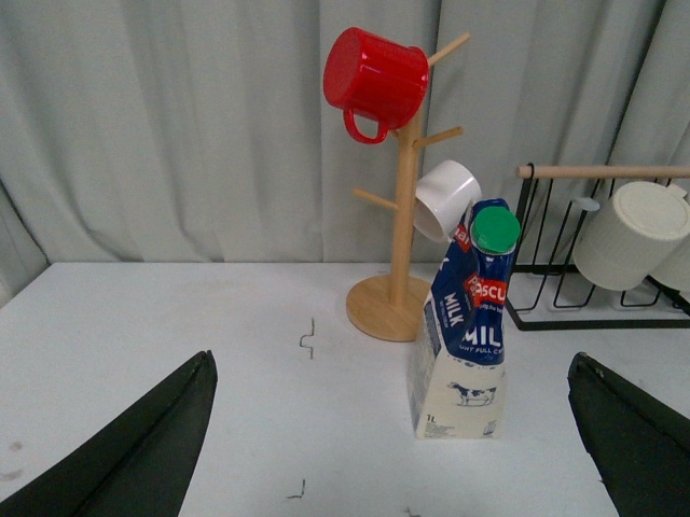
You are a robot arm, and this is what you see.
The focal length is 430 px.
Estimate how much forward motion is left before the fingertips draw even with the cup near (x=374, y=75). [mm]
Approx. 297 mm.
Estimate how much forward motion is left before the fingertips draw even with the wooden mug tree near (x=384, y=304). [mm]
Approx. 353 mm.
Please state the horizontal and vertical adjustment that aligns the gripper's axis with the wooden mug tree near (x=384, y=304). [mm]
Right by 40 mm / down by 234 mm.
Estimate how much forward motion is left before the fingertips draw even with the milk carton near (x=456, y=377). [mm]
Approx. 156 mm.
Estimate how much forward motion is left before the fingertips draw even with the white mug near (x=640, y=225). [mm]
Approx. 295 mm.
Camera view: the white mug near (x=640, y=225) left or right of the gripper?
Right.
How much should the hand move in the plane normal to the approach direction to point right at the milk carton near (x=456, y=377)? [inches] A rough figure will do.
Right by 3 in / down by 6 in.
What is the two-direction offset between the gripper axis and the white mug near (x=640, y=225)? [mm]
Right by 275 mm / down by 102 mm.
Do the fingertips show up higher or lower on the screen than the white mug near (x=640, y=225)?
Lower.
